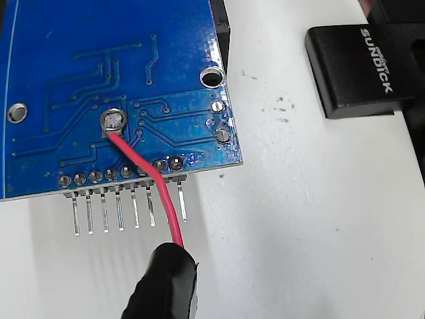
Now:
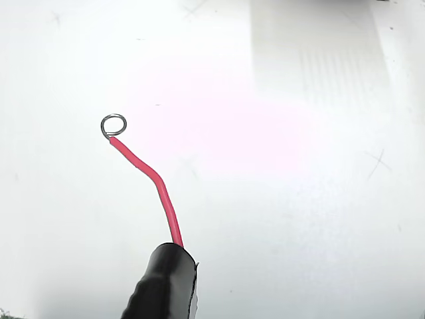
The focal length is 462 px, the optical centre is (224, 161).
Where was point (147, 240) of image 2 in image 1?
out of view
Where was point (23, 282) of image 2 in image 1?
out of view
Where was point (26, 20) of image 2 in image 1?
out of view
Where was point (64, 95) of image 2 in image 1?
out of view
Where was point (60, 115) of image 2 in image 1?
out of view
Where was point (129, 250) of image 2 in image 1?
out of view
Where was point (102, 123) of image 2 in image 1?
out of view
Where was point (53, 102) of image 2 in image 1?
out of view
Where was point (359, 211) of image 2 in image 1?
out of view
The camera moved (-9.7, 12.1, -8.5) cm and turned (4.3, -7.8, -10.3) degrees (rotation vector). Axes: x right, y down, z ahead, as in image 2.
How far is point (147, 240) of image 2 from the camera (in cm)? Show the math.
Match in image 1: out of view, so can't triangulate
Depth by eye: about 24.5 cm
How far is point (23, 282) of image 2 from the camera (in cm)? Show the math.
Match in image 1: out of view, so can't triangulate
Depth by eye: about 23.5 cm
